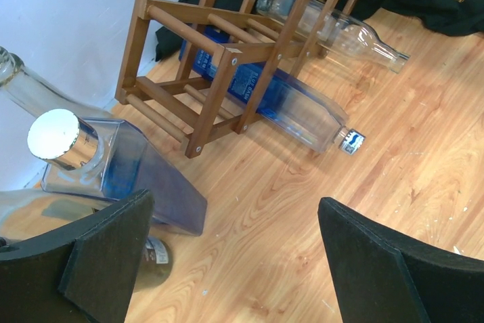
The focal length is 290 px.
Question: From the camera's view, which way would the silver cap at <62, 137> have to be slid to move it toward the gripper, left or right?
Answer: right

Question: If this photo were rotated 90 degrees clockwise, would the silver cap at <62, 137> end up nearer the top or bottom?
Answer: top

